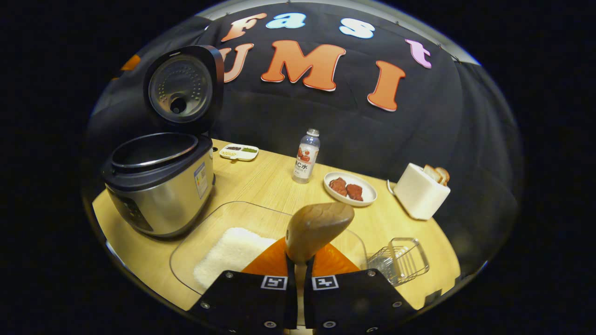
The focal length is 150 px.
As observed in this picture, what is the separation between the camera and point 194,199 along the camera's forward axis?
0.684 feet

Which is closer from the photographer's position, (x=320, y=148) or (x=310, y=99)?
(x=310, y=99)

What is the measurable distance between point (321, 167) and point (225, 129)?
1.950 feet

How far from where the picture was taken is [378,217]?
383mm

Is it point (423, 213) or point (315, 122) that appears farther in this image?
point (315, 122)

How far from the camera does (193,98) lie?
8.56 inches

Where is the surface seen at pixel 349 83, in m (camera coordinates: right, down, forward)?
(0.229, -0.445, 0.550)

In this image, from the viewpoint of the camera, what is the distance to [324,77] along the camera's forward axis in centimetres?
55.2

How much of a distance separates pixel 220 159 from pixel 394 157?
829 millimetres

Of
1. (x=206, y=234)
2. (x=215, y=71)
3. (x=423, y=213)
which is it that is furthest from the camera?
(x=423, y=213)

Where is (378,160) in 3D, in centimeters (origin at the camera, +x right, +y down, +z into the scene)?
(40.8, -5.7, 69.0)

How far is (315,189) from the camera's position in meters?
0.483

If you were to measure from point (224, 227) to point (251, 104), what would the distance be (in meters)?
0.670

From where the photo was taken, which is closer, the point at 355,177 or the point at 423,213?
the point at 423,213

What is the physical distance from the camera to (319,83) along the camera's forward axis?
0.572 m

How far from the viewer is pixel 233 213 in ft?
0.962

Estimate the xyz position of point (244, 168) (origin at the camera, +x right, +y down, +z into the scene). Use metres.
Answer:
(-0.202, -0.008, 0.526)

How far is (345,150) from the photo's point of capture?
705mm

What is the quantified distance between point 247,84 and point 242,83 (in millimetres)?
30

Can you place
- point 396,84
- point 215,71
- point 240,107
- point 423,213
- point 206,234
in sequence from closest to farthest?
1. point 215,71
2. point 206,234
3. point 423,213
4. point 396,84
5. point 240,107

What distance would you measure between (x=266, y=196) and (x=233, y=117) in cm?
58.7

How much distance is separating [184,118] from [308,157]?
364mm

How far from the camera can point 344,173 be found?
1.912 ft
